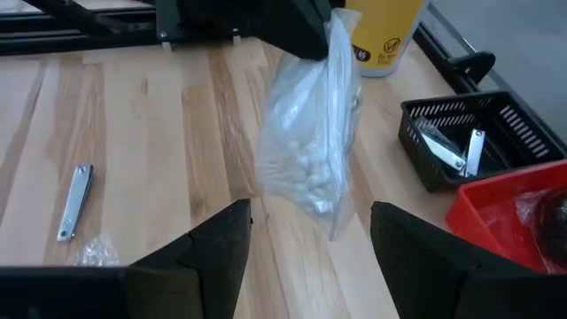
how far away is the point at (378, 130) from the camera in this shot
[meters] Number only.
0.385
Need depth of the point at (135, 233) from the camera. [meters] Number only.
0.286
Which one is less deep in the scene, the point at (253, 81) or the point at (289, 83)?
point at (289, 83)
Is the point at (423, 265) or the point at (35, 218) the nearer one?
point at (423, 265)
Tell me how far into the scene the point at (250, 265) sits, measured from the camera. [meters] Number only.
0.278
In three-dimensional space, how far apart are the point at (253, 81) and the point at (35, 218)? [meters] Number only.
0.298
